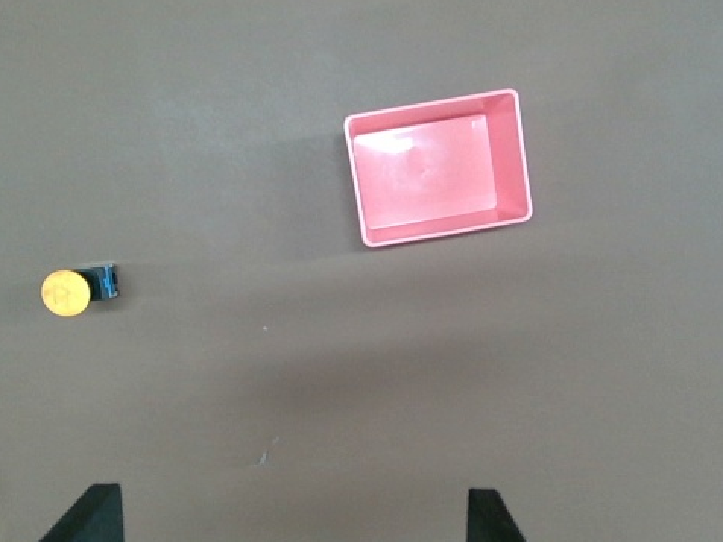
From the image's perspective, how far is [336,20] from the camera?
53.4 centimetres

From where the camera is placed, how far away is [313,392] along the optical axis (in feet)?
1.901

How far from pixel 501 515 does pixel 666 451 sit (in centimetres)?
57.6

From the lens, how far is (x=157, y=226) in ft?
1.794

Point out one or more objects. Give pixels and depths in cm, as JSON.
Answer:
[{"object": "yellow button", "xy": [69, 292], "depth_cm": 47.3}, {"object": "pink box", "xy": [439, 169], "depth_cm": 55.6}]

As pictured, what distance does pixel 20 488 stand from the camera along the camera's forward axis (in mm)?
572

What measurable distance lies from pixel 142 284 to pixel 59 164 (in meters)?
0.132

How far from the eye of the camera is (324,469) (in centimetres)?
59.1

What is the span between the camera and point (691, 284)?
0.591 m

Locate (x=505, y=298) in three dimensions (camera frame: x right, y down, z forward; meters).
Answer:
(0.140, 0.027, 0.579)

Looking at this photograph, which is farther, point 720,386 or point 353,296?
point 720,386

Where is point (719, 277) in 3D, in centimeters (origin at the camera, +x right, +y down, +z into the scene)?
(35.4, 0.6, 59.2)

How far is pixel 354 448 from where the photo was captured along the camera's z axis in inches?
23.24

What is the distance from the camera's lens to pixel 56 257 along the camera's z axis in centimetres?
54.4

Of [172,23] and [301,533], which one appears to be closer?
[172,23]

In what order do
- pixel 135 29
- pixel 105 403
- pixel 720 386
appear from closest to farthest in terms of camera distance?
pixel 135 29
pixel 105 403
pixel 720 386

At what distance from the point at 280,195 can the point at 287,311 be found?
11.2cm

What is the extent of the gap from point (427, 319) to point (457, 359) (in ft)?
0.167
